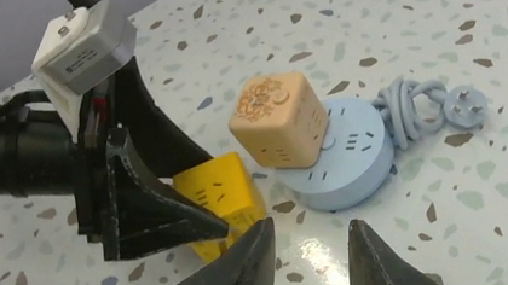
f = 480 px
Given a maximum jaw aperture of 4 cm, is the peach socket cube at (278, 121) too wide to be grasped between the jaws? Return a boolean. True
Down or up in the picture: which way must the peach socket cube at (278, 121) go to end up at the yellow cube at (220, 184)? Down.
